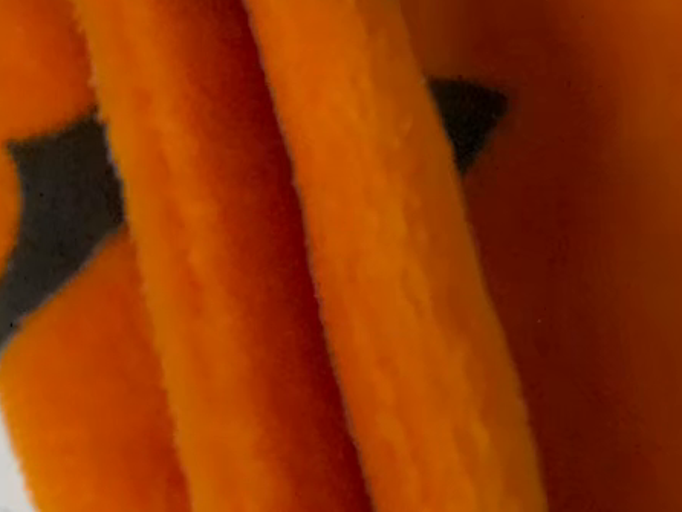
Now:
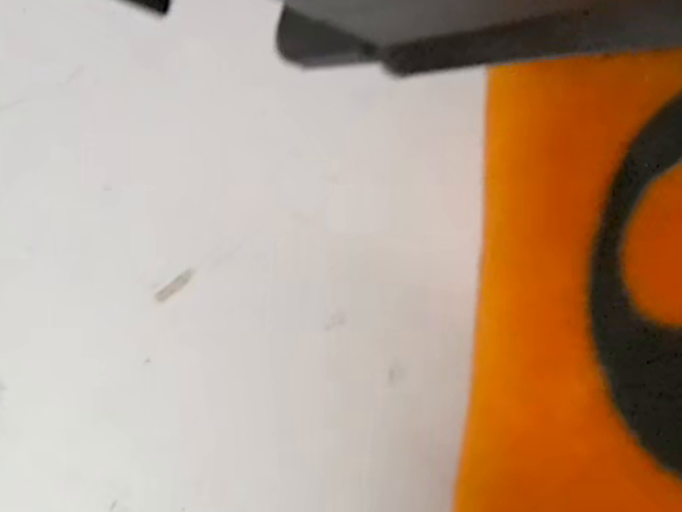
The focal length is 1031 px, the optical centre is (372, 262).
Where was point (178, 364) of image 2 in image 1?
out of view
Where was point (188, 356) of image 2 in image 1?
hidden
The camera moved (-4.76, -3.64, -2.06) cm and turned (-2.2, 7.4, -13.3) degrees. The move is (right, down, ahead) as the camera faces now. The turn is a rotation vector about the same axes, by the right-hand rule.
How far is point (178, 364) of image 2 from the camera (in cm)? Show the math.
Same point in image 1: out of view, so can't triangulate
Estimated depth: about 18.2 cm
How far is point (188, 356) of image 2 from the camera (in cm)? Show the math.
Same point in image 1: hidden, so can't triangulate
Estimated depth: about 18.2 cm
